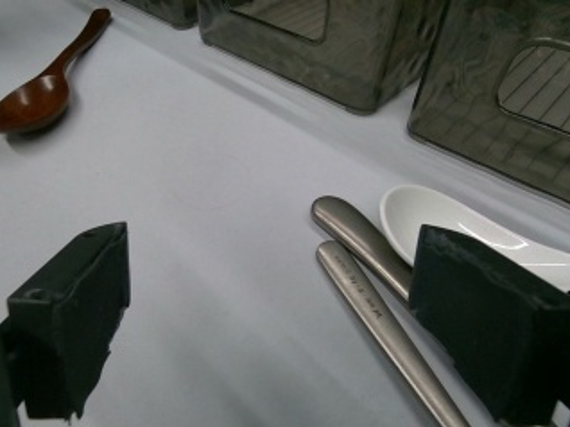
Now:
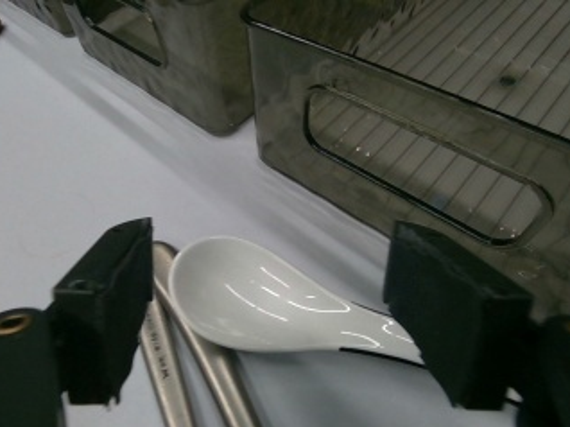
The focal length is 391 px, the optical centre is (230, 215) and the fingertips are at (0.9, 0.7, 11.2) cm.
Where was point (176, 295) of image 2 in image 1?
[392, 232]
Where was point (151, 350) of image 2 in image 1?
[355, 292]
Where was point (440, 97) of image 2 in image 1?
out of view
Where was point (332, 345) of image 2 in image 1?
[567, 290]
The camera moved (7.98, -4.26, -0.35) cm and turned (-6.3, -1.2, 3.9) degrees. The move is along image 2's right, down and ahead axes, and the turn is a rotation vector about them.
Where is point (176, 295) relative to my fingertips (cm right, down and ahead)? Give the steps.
In image 1: (392, 232)
Lens distortion: small
Corrected for the turn = (392, 232) rotated by (6.3, 1.2, -3.9) degrees = (401, 177)
Shift in x = 401 − 176 = 225 px
Pixels from centre = 401 − 230 = 171 px
Depth = (focal length × move right − pixels from centre × move ahead) / shift = (391 × 7.98 − 171 × (-0.35)) / 225 = (3120.18 − (-59.85)) / 225 = 3180.03 / 225 = 14.1 cm
Right of the camera = (x − centre x) × depth / focal length = (176 − 230) × 14.1 / 391 = -1.9 cm
Down from the camera = (y − centre y) × depth / focal length = (295 − 215) × 14.1 / 391 = 2.9 cm
Offset = (right, down, depth) − fingertips = (-1.9, 2.9, 14.1) − (0.9, 0.7, 11.2) = (-2.8, 2.2, 2.9) cm
Between the fingers? no
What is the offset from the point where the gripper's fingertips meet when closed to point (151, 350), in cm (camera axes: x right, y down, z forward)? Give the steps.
In image 1: (355, 292)
Lens distortion: small
Corrected for the turn = (355, 292) rotated by (6.3, 1.2, -3.9) degrees = (366, 240)
Shift in x = 366 − 151 = 215 px
Pixels from centre = 366 − 230 = 136 px
Depth = (focal length × move right − pixels from centre × move ahead) / shift = (391 × 7.98 − 136 × (-0.35)) / 215 = (3120.18 − (-47.6)) / 215 = 3167.78 / 215 = 14.7 cm
Right of the camera = (x − centre x) × depth / focal length = (151 − 230) × 14.7 / 391 = -3.0 cm
Down from the camera = (y − centre y) × depth / focal length = (350 − 215) × 14.7 / 391 = 5.1 cm
Offset = (right, down, depth) − fingertips = (-3.0, 5.1, 14.7) − (0.9, 0.7, 11.2) = (-3.9, 4.4, 3.5) cm
Between the fingers? no
